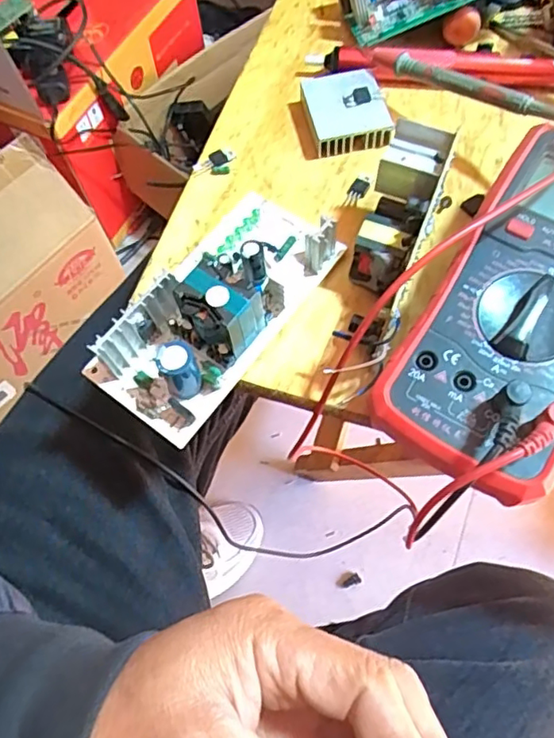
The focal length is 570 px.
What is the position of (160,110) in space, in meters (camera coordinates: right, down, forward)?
(-0.186, -0.414, 0.919)

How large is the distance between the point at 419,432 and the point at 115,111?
799mm

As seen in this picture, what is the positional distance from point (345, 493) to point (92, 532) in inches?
20.17

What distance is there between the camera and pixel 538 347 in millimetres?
256

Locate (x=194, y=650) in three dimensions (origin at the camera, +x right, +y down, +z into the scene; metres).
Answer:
(-0.027, 0.093, 0.190)

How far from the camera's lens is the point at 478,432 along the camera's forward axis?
250 mm

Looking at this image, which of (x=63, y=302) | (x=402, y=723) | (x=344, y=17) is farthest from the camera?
(x=63, y=302)

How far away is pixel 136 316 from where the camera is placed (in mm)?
294

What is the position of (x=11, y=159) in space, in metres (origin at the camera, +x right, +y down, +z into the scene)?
(-0.294, -0.232, 0.635)

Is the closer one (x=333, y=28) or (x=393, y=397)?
(x=393, y=397)

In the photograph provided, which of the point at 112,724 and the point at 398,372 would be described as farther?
the point at 398,372

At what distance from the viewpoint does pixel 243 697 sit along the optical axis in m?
0.19

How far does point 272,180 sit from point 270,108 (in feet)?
0.20

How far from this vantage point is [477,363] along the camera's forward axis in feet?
0.85

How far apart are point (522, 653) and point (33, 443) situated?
351mm

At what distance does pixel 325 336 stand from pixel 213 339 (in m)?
0.06

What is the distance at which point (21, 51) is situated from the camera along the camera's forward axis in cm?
77.0

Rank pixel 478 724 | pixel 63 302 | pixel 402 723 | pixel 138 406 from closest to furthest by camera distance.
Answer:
pixel 402 723
pixel 138 406
pixel 478 724
pixel 63 302

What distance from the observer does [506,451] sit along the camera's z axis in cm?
22.2

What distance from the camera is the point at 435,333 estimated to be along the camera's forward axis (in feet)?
0.87

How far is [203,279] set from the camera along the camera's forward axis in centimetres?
28.1

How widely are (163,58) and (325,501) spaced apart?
75.9 centimetres

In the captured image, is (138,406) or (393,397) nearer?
(393,397)
